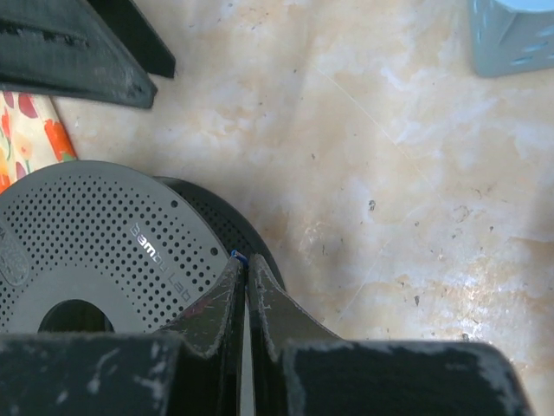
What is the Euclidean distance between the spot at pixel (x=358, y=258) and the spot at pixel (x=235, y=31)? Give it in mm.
164 mm.
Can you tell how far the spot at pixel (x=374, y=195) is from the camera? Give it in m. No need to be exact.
0.21 m.
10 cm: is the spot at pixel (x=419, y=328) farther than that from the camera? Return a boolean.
True
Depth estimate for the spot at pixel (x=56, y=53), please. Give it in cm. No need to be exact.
15 cm.
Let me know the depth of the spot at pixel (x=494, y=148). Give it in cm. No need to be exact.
20 cm.
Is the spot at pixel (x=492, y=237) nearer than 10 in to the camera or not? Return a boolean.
True
